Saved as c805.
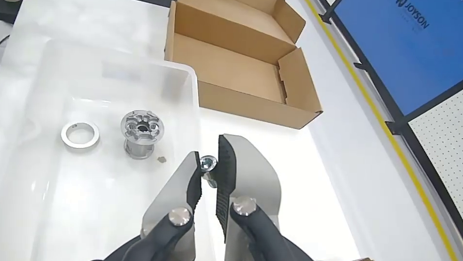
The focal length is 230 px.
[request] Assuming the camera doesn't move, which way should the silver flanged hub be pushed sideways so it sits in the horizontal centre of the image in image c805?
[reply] Right.
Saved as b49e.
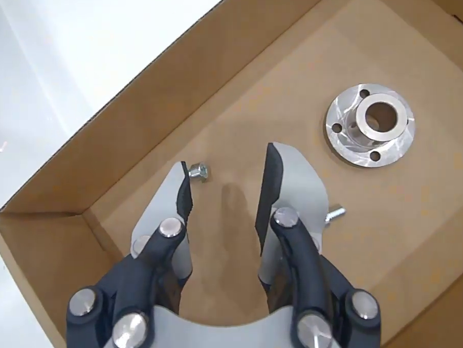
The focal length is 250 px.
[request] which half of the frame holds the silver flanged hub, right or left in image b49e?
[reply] Right.
